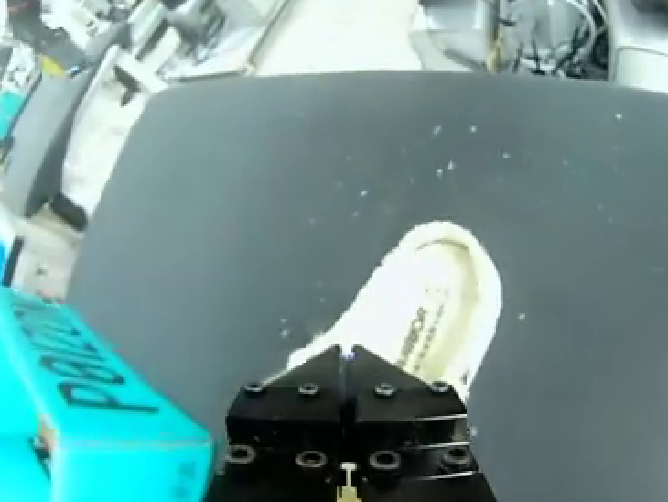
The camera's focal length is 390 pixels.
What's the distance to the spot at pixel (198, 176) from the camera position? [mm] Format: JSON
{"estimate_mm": 435}
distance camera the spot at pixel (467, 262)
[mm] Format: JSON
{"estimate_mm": 225}
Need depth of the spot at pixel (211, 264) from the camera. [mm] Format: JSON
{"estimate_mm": 379}
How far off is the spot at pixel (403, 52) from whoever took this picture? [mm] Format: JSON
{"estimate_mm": 1303}
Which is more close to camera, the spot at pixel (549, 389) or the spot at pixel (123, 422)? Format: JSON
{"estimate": "spot at pixel (549, 389)"}
